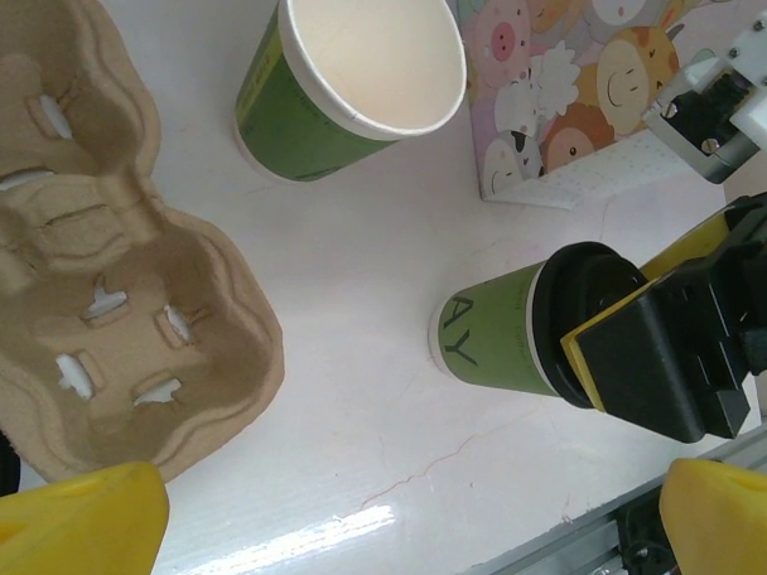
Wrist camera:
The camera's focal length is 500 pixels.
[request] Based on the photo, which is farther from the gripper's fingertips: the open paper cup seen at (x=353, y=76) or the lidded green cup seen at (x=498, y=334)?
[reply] the open paper cup
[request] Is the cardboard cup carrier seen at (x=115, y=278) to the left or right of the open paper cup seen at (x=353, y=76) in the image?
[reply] left
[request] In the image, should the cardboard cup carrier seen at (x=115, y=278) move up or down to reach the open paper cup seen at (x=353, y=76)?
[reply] up
